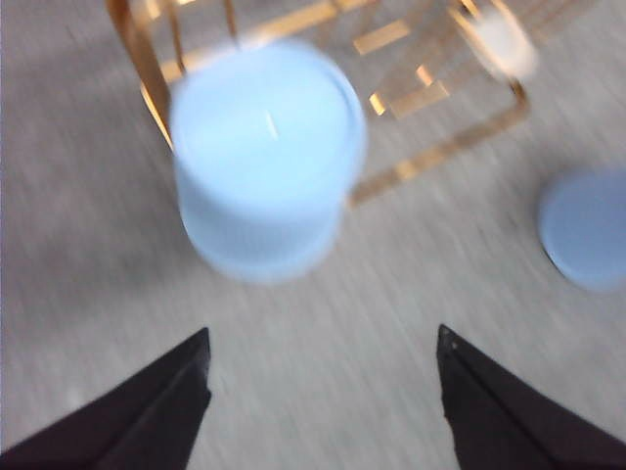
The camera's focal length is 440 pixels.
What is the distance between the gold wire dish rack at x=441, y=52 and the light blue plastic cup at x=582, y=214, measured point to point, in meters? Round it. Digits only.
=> 0.15
